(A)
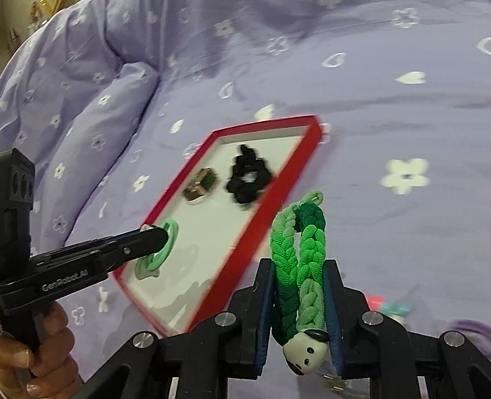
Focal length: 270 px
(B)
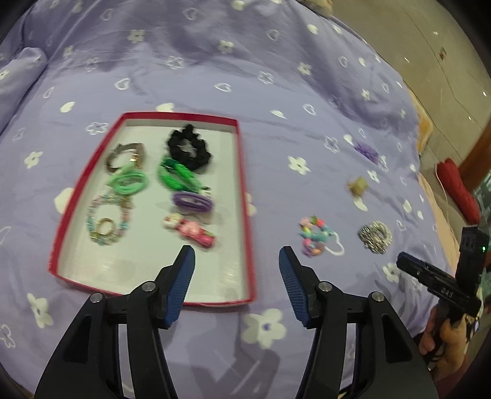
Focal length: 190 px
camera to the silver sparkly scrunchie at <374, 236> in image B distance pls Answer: 264 mm.
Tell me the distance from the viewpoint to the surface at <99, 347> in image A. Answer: 318 mm.
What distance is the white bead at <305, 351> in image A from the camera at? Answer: 83 mm.
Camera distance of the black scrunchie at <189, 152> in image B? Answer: 251 mm.
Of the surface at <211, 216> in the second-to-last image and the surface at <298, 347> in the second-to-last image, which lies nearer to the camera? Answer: The surface at <298, 347> in the second-to-last image.
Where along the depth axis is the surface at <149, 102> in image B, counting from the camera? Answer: 328 mm.
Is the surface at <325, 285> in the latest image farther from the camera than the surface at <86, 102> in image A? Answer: No.
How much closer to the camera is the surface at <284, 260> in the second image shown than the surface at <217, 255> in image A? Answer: 188 mm.
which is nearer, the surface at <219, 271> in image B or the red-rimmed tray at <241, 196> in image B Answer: The surface at <219, 271> in image B.
